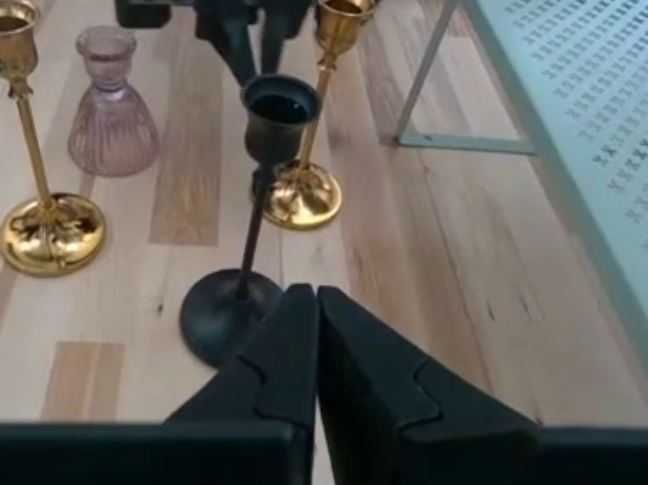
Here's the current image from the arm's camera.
left or right from the jaws to the matte black candle holder at (232, 298) ... left
sensor-to-matte black candle holder at (232, 298) distance (meters) ... 0.339
